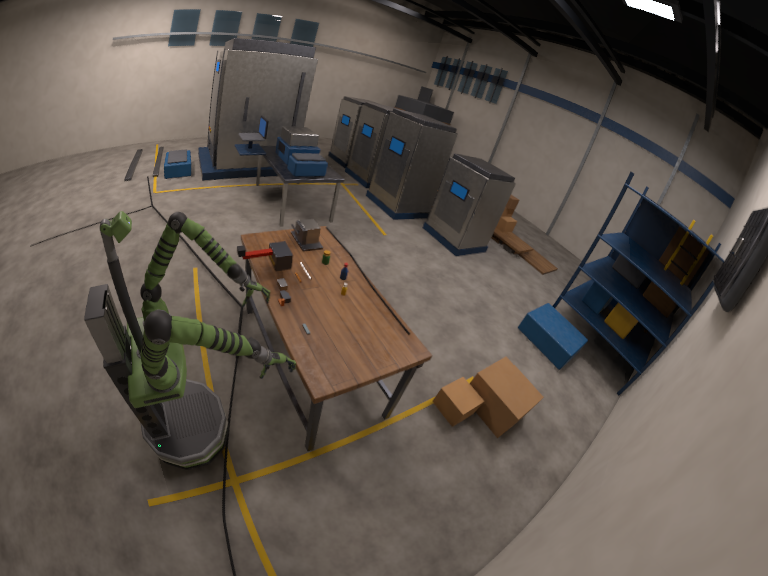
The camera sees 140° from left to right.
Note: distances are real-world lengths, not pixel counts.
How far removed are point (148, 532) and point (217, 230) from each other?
3.609 m

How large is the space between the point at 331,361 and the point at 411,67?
10446mm

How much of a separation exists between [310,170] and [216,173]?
2.353 meters

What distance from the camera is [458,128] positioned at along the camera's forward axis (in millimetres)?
9027

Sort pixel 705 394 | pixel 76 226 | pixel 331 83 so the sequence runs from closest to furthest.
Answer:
pixel 705 394 → pixel 76 226 → pixel 331 83

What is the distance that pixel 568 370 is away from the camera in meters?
3.403

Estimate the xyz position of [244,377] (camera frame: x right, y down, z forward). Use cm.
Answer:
(-113.9, 73.1, 232.4)

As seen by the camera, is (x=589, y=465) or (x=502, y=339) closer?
(x=589, y=465)

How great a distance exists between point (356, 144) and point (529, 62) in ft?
18.124

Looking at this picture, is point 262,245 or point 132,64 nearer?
point 262,245

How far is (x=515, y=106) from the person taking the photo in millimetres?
7215

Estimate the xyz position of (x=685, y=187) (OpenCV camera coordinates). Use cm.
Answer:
(634.4, -211.5, 419.1)

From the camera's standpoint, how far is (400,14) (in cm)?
725.0

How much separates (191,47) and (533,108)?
29.690 ft

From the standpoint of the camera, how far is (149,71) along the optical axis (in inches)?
194.14

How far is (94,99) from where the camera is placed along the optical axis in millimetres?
4401

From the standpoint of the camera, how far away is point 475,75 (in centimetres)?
786.9

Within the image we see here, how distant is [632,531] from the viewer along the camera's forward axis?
2.260 feet

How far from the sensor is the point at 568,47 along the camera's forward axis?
211.42 inches

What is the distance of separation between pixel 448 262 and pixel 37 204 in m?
7.544

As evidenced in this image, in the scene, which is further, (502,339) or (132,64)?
(132,64)

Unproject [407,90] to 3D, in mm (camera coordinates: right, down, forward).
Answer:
(815, -6848, 9406)

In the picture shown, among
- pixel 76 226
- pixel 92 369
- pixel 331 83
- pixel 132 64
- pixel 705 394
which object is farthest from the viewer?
pixel 331 83
